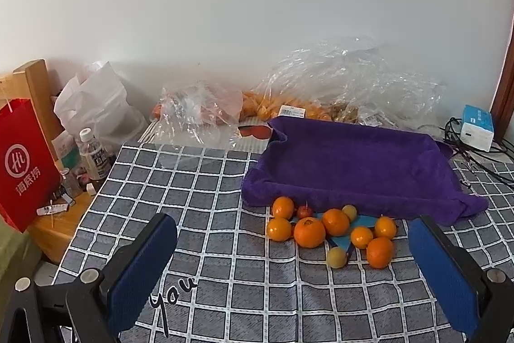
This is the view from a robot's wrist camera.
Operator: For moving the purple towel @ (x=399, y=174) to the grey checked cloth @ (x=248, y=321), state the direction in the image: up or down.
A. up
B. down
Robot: B.
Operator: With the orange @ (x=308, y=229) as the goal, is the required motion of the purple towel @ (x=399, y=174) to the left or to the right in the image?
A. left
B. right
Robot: A.
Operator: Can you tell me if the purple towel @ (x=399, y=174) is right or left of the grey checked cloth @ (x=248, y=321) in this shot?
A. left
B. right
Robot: B.
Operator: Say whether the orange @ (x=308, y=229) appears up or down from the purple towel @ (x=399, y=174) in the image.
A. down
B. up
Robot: A.
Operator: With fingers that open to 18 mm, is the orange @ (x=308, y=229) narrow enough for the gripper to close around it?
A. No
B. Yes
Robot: A.
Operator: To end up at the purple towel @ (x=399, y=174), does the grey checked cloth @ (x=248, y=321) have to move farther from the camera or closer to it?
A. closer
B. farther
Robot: B.
